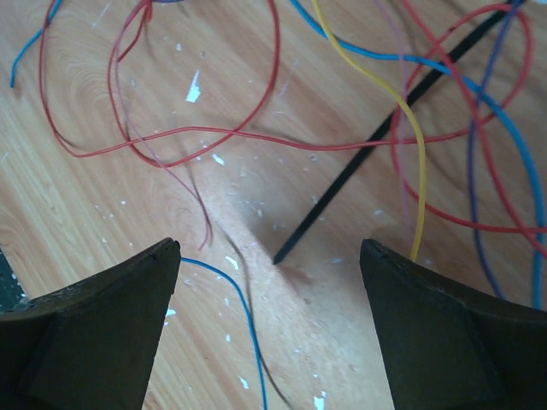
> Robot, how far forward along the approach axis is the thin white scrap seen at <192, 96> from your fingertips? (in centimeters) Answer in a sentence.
Only counting the approach direction, the thin white scrap seen at <192, 96> is forward of the fingertip plane by 8.6 cm.
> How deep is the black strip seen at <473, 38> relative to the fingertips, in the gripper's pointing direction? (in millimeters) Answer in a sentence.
Ignoring sideways offset, the black strip seen at <473, 38> is ahead of the fingertips along the tool axis by 52 mm.
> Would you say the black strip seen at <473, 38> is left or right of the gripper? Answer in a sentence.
Aligning the TCP with the black strip seen at <473, 38> requires a shift to the right.
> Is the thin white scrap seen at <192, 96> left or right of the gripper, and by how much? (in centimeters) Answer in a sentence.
For the fingers to line up with the thin white scrap seen at <192, 96>, the hand should shift 3.8 cm to the left.
